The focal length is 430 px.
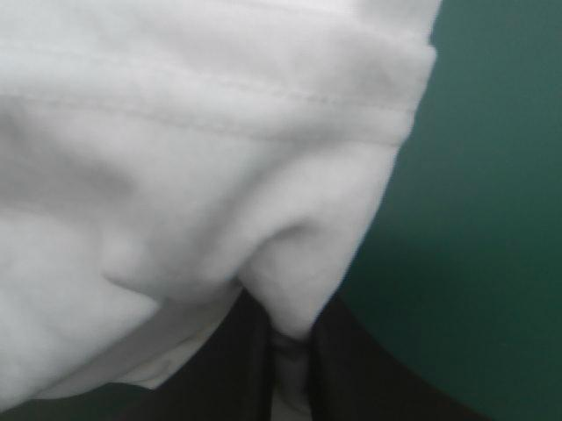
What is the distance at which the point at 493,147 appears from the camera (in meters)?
0.14

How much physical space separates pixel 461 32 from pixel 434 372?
0.376 ft

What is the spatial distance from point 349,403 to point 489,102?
115mm

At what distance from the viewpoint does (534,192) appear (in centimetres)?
14.5

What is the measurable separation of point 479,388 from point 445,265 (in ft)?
0.15

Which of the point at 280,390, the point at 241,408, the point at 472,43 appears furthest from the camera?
the point at 472,43

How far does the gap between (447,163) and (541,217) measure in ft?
0.12

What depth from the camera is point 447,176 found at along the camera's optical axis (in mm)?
145

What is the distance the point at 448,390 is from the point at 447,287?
0.04 metres

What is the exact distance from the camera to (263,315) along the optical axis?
94 millimetres

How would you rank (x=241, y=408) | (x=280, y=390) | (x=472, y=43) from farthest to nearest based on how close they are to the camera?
1. (x=472, y=43)
2. (x=280, y=390)
3. (x=241, y=408)

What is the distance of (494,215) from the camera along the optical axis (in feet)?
0.48

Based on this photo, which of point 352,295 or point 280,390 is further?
point 352,295

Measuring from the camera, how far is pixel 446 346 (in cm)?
15.1

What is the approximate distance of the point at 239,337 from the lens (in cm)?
8.5

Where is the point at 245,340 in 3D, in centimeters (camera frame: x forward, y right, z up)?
(8.3, -0.7, -2.9)

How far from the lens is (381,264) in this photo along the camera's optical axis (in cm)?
14.8

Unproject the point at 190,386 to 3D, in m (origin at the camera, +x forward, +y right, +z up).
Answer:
(0.069, -0.014, -0.031)

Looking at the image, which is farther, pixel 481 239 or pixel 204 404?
pixel 481 239

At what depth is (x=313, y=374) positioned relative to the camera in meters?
0.09

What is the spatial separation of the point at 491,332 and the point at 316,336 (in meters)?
0.09

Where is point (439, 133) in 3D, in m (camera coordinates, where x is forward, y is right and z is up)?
(0.144, 0.053, 0.019)

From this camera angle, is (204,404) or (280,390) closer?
(204,404)
